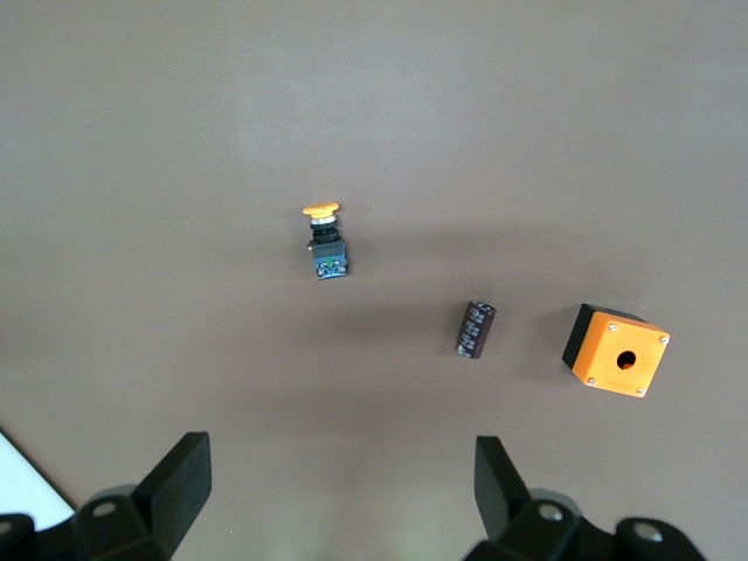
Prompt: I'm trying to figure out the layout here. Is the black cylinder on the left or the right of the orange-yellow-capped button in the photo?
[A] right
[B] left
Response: A

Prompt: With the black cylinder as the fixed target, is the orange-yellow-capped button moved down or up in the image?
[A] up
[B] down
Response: B

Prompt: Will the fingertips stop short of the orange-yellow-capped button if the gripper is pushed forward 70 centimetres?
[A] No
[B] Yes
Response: A

